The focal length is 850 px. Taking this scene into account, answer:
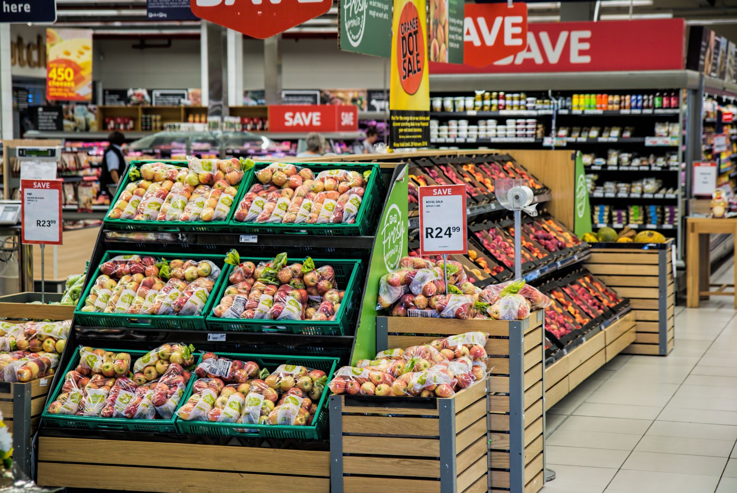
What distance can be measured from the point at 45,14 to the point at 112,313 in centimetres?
335

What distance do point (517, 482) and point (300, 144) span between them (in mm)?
9962

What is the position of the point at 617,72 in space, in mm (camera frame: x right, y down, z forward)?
(2901, -2034, 9859)

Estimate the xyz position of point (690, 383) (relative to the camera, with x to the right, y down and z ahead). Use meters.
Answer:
(2.38, 1.01, 6.24)

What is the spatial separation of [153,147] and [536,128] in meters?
5.13

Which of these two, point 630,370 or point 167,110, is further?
point 167,110

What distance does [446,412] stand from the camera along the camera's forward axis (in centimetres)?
315

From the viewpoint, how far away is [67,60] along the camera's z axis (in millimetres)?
15383

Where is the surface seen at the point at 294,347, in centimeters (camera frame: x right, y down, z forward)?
(-32, 44, 368)

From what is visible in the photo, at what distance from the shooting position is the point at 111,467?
362cm

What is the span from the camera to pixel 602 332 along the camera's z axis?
6223 mm

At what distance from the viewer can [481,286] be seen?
4977 millimetres

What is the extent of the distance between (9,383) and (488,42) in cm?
550

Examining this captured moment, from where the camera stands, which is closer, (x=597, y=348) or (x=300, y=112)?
(x=597, y=348)

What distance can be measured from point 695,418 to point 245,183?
3264 mm

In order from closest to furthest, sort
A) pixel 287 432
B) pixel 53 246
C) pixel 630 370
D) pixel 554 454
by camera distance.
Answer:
pixel 287 432 → pixel 554 454 → pixel 630 370 → pixel 53 246

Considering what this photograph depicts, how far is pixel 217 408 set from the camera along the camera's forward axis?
11.5 feet

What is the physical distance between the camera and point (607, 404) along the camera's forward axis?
18.8ft

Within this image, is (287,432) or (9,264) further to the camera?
(9,264)

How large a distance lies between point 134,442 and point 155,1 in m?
8.21

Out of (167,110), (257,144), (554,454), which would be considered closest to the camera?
(554,454)

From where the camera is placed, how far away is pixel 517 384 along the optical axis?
3723mm

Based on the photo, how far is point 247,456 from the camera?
346 centimetres
